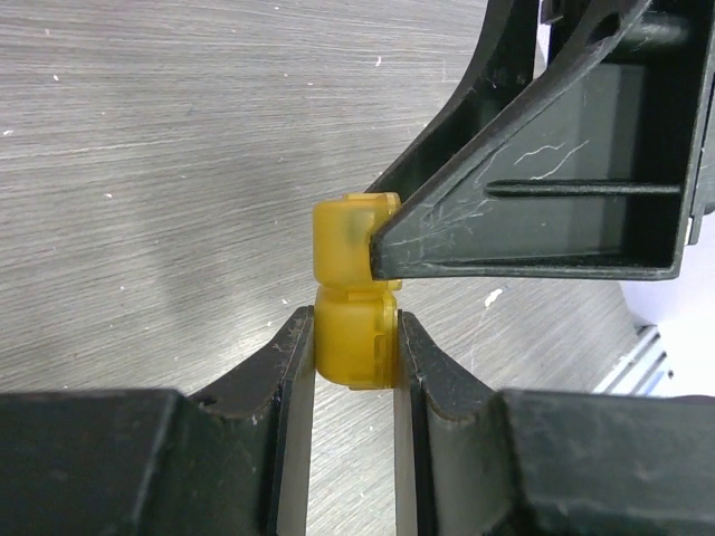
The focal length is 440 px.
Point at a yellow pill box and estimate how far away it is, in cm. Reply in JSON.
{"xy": [355, 290], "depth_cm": 12.5}
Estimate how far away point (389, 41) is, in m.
0.414
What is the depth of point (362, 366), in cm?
12.4
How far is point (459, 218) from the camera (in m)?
0.115
